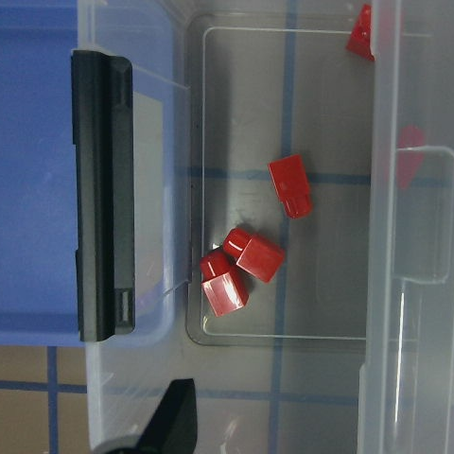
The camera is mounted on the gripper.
[INFO] the red block at (259, 257) lateral position vs fingertips: Left: 4.6 centimetres
[INFO] the black latch at (102, 78) side-to-side offset from the gripper axis: Left: 12.7 centimetres
[INFO] depth to the black latch at (102, 78): 26.2 centimetres
[INFO] forward gripper travel left to the red block at (259, 257): 25.2 centimetres
[INFO] Up or down in image to aim the fingers at the black latch at (102, 78): Up
